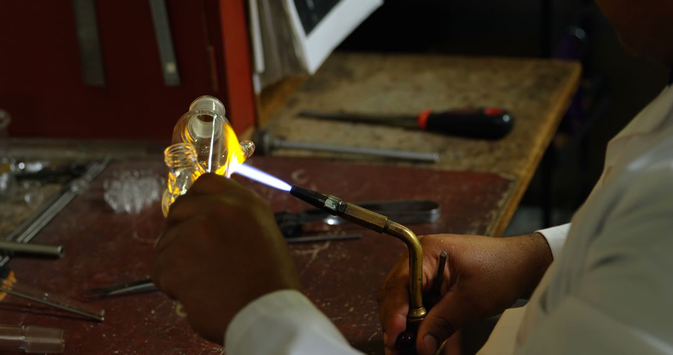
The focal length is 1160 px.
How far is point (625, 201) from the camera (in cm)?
91.2
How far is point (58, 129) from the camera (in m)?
1.61
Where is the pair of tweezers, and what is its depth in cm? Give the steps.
Pixel: (122, 289)
Endpoints: (85, 295), (154, 284)
Apparent size = √((154 − 85)² + (295 − 284)²) = 70 px
Actual size ≈ 7.6 cm
Distance from the camera = focal length × actual size / apparent size = 1160 × 7.6 / 70 = 125.9 cm
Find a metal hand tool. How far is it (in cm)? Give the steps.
Pixel: (435, 121)
Endpoints: (297, 113), (513, 124)
Apparent size = √((513 − 297)² + (124 − 113)²) = 216 px
Actual size ≈ 29.1 cm
Distance from the camera = focal length × actual size / apparent size = 1160 × 29.1 / 216 = 156.3 cm
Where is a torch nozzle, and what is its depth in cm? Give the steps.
Pixel: (380, 228)
Endpoints: (293, 186), (425, 309)
Apparent size = √((425 − 293)² + (309 − 186)²) = 180 px
Actual size ≈ 16.4 cm
Distance from the camera = focal length × actual size / apparent size = 1160 × 16.4 / 180 = 105.7 cm
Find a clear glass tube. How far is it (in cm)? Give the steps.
Pixel: (202, 149)
Endpoints: (161, 209), (224, 106)
Apparent size = √((224 − 161)² + (209 − 106)²) = 121 px
Actual size ≈ 11.5 cm
Distance from the camera = focal length × actual size / apparent size = 1160 × 11.5 / 121 = 110.2 cm
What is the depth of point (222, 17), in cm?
148.9
